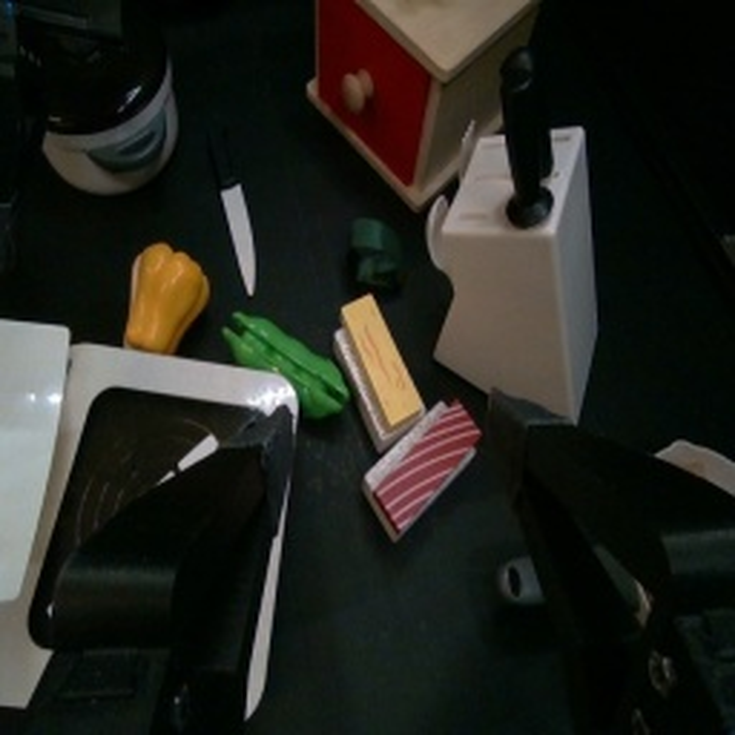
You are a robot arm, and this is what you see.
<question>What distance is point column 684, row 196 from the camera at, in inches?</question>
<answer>About 16.5 inches</answer>
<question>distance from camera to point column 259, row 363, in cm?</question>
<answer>About 30.3 centimeters</answer>
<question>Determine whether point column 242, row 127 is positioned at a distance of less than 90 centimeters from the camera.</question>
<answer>Yes</answer>
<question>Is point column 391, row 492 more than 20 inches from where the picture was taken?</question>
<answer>No</answer>
